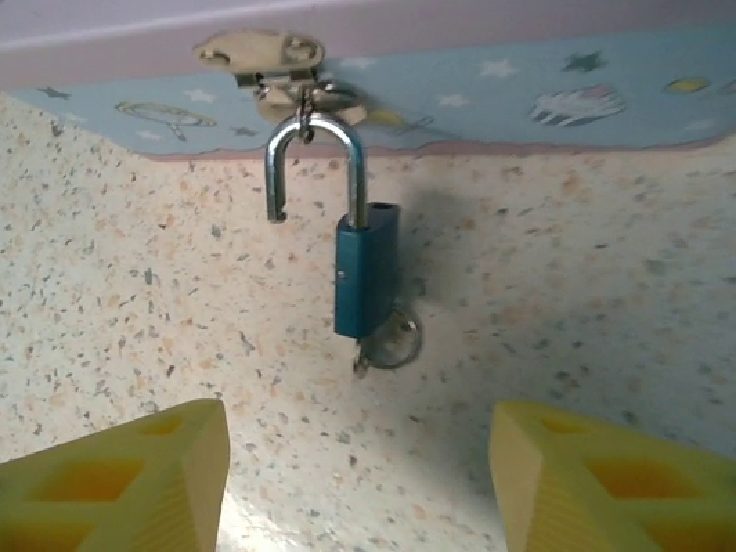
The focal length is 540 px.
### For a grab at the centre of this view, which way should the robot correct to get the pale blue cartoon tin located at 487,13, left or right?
Right

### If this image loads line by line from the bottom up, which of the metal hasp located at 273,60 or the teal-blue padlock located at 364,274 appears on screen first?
The teal-blue padlock

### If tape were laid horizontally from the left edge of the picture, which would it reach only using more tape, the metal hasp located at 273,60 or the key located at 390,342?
The key

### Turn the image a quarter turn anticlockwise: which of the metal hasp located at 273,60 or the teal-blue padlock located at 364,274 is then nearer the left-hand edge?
The metal hasp

